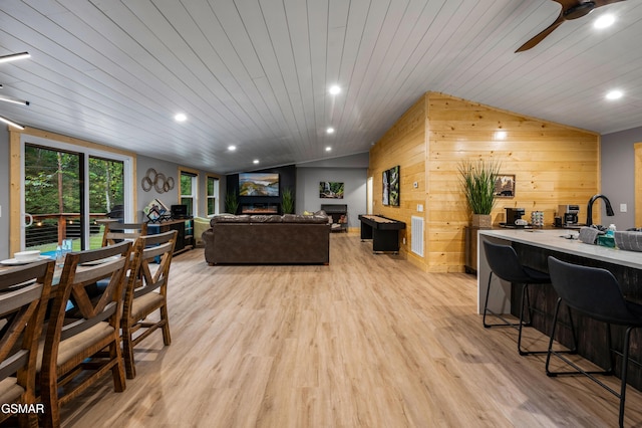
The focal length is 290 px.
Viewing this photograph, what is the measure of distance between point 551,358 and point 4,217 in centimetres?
548

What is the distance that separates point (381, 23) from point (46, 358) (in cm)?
316

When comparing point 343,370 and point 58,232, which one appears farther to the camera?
point 58,232

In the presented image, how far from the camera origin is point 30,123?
10.9ft

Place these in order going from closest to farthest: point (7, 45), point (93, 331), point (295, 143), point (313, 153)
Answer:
point (93, 331) → point (7, 45) → point (295, 143) → point (313, 153)

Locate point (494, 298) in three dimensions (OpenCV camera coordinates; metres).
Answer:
(1.81, 0.89, 2.98)

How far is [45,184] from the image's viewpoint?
12.6 ft

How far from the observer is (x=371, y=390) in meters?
1.79

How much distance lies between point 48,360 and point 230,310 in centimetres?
184

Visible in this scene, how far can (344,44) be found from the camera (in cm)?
273

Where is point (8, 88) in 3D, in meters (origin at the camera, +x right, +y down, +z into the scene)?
(-2.71, -1.08, 2.47)

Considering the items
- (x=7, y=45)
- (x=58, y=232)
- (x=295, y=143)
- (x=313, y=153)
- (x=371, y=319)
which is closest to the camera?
(x=7, y=45)

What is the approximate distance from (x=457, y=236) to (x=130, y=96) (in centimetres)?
486

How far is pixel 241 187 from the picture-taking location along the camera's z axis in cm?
1058

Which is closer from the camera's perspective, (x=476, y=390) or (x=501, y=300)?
(x=476, y=390)

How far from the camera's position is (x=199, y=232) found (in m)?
7.24

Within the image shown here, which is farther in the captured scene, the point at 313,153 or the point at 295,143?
the point at 313,153

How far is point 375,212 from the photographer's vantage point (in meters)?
8.76

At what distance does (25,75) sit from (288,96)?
2.51 meters

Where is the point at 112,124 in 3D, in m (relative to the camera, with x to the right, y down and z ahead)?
(-2.70, -1.17, 3.70)

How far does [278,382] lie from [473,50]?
12.5 ft

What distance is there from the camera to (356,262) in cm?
551

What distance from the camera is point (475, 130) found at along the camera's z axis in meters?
4.65
